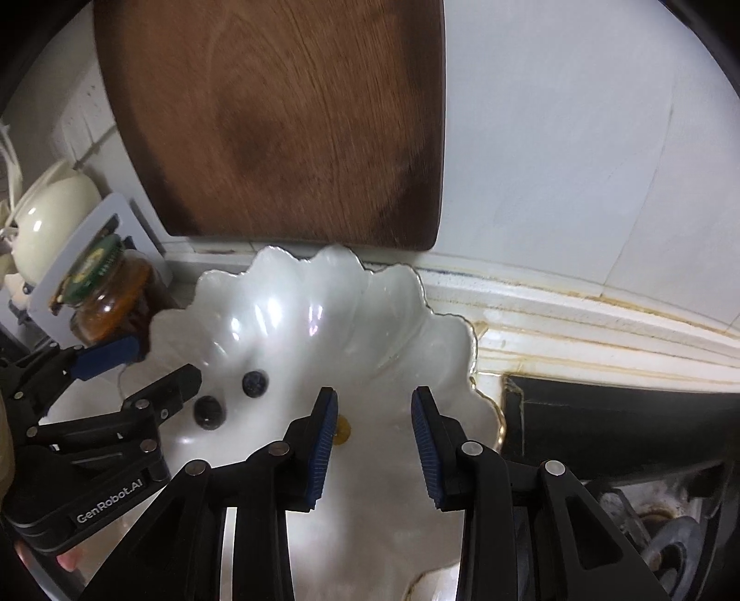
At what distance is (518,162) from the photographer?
0.14m

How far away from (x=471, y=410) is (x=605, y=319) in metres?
0.17

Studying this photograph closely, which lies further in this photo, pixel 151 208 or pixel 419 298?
pixel 151 208

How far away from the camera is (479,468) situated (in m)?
0.07

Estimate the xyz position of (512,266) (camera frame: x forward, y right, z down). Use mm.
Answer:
(209, 112, -41)

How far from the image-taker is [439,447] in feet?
0.26

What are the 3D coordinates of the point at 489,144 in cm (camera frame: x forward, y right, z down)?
(13.8, 6.9, -10.4)

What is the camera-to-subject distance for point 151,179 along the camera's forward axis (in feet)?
0.57

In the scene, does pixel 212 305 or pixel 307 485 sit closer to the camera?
pixel 307 485

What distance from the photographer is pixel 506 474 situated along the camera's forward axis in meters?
0.06

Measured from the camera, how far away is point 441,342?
0.614 feet

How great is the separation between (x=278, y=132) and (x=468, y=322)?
0.16m

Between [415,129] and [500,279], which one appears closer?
[415,129]

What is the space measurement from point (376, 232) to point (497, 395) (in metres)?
0.16

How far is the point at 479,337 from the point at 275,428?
189 mm

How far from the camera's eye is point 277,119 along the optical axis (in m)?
0.12

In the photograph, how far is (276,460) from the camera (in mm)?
71

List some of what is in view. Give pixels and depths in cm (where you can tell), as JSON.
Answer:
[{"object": "green lid", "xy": [93, 270]}, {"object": "cream kettle", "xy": [51, 217]}, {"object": "brown wooden board", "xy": [287, 120], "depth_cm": 12.5}, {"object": "white shell-shaped dish", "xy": [393, 315], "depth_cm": 21.7}, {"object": "small yellow fruit", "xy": [343, 429]}]
